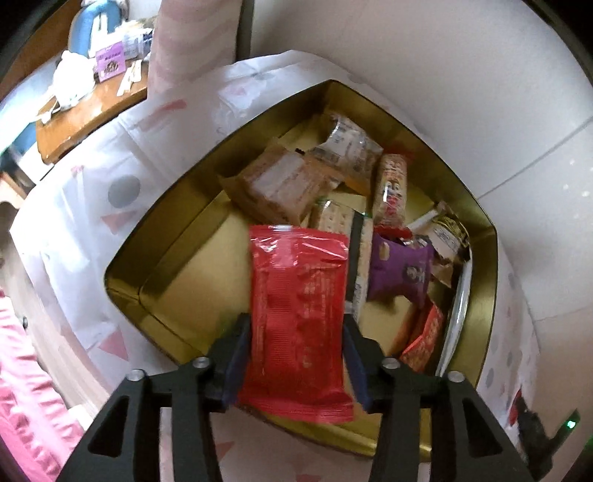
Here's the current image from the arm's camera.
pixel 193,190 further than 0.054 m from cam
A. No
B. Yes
B. Yes
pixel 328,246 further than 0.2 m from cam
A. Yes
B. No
B. No
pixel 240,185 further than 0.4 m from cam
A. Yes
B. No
B. No
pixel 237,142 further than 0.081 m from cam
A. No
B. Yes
B. Yes
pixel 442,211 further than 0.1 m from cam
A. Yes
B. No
A. Yes
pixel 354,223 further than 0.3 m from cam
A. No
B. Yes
A. No
